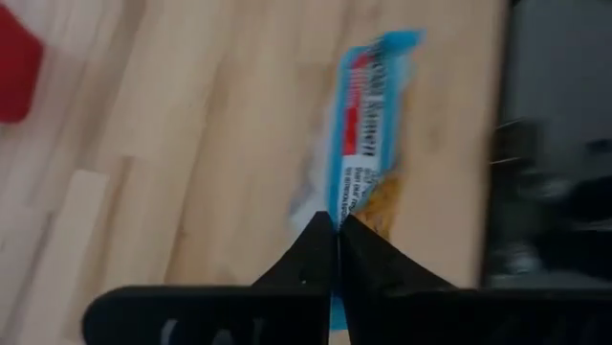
Query: How far does pixel <103, 129> lie from the point of view of this shot? No need to be exact.
Result: Depth: 35 cm.
Query: From the viewpoint of this shot, is pixel <428, 60> under 25 cm away? Yes or no?
Result: no
Query: Which is the more distant of pixel <353, 316> and pixel <63, 164>?
Result: I think pixel <63, 164>.
Query: Can you tell how far pixel <318, 126> is from the camera? No need to be exact.
Result: 36 cm, roughly.
Query: What distance separates pixel <98, 116> from the camera? No need to be exact.
Result: It's roughly 36 cm from the lens.
Query: How far apart, point to point, are pixel <98, 116> and pixel <318, 126>? No need to be exact.
Result: Roughly 26 cm in a straight line.
